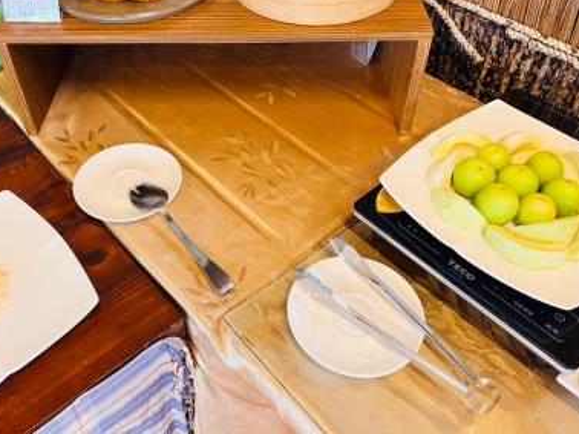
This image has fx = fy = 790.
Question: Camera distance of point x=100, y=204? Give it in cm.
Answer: 96.6

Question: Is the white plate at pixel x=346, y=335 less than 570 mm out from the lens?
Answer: No.

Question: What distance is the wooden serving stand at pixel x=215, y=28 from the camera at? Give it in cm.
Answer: 97.6

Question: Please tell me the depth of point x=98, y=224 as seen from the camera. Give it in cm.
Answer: 95.8

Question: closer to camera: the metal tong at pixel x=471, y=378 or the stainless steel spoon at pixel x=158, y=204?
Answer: metal tong

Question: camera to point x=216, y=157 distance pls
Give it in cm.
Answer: 104.2

